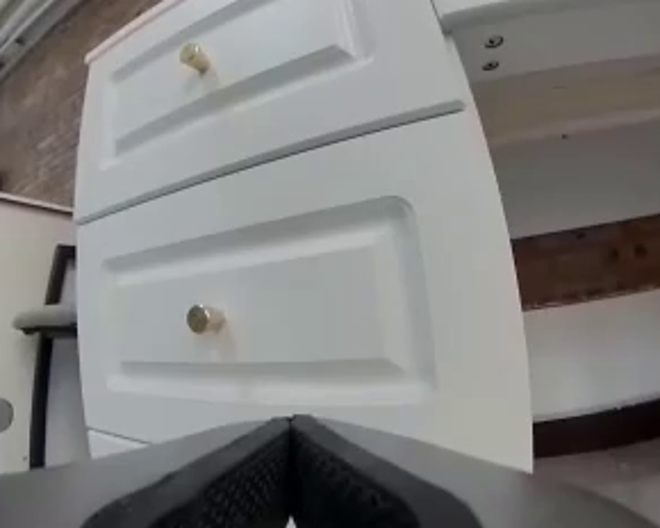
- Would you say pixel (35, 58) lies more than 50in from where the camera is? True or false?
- True
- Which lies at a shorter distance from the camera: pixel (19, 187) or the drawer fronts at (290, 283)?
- Pretty sure it's the drawer fronts at (290, 283).
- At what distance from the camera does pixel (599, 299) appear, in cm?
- Pixel (599, 299) sits about 68.0cm away.
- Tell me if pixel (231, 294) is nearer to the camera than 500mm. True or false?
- True
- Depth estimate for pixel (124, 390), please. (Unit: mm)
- It's roughly 270mm from the lens.
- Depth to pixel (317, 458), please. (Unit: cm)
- Maybe 9.1cm.
